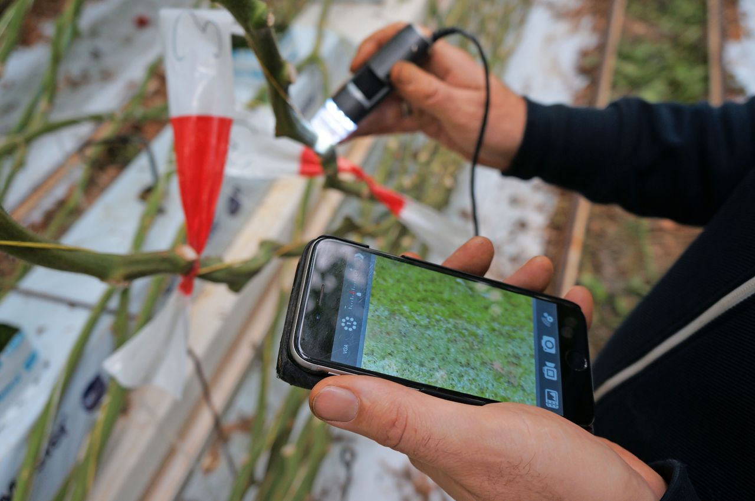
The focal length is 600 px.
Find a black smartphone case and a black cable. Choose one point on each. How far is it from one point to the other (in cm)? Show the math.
Black smartphone case: pixel (314, 377), depth ≈ 25.2 cm
Black cable: pixel (485, 112), depth ≈ 38.0 cm
Gap across the image ≈ 16.9 cm
Depth gap = 38.0 − 25.2 = 12.8 cm
Straight-line distance = √(gap across the image² + depth gap²) = √(16.9² + 12.8²) = 21.2 cm
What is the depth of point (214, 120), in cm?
30.5
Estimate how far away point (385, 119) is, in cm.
42.7
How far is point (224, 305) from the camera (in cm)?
44.2
